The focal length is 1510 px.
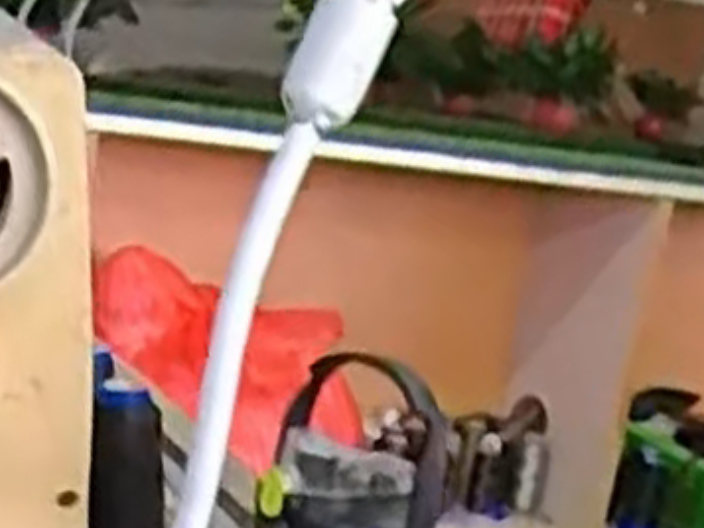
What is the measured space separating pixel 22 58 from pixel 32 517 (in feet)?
0.797

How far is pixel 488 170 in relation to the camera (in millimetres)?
2254

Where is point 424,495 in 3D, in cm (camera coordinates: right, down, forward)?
(3.5, 11.4, 74.8)

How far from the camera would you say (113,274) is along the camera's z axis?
2077 mm

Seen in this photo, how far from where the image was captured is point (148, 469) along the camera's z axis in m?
0.886

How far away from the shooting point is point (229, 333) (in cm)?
69.2

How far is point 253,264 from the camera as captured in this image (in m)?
0.706

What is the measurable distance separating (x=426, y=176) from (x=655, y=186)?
0.336 meters

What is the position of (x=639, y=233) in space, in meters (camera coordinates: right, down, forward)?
(0.431, -0.043, 2.395)

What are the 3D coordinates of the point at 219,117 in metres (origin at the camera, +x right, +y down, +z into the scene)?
(-0.175, -0.193, 2.004)

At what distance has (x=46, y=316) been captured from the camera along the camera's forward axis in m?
0.738

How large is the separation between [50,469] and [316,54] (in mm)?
258

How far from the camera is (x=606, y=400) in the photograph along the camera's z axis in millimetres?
2659

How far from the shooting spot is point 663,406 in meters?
2.671

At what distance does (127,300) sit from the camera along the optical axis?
2.097 m
